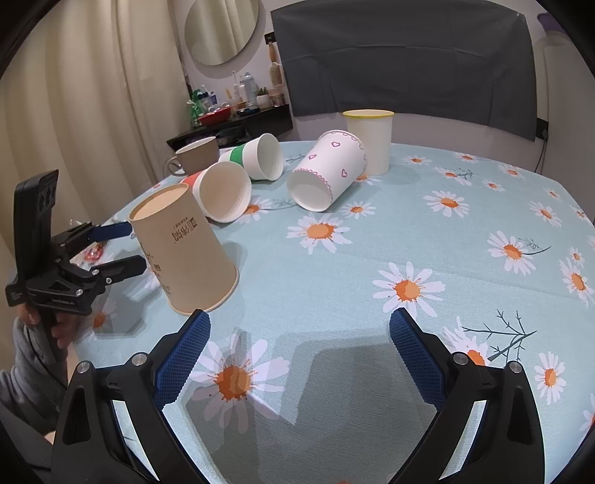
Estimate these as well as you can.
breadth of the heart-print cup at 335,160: 5.6 cm
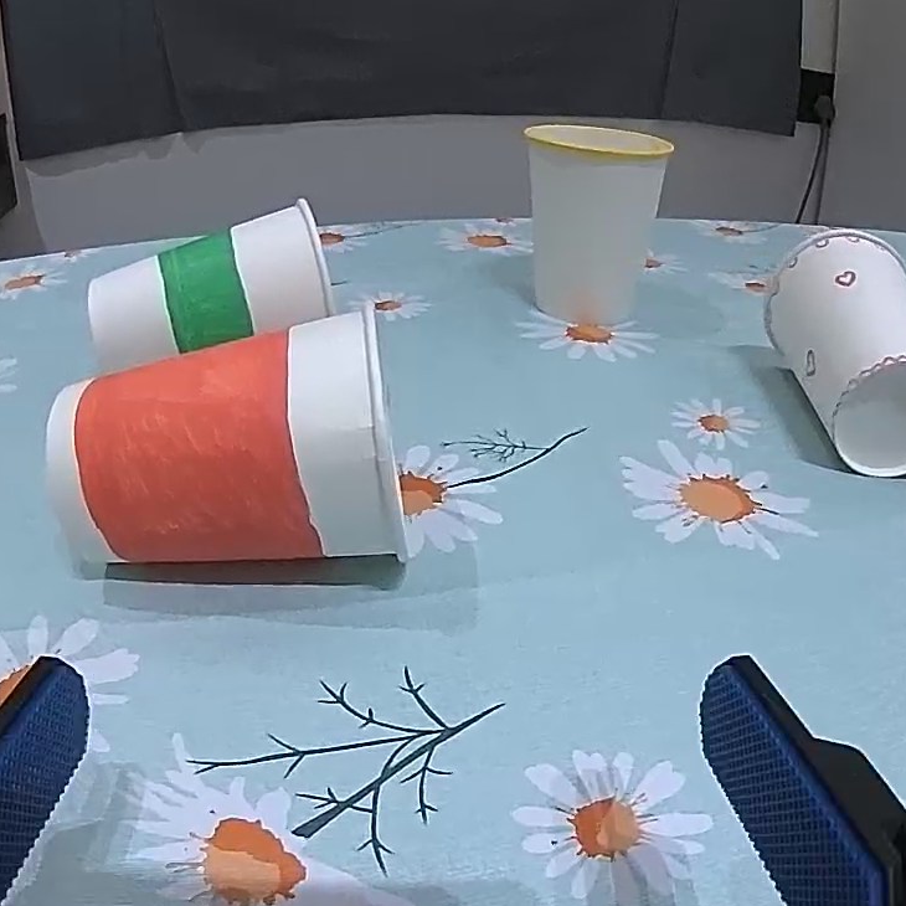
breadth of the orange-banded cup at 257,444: 5.5 cm
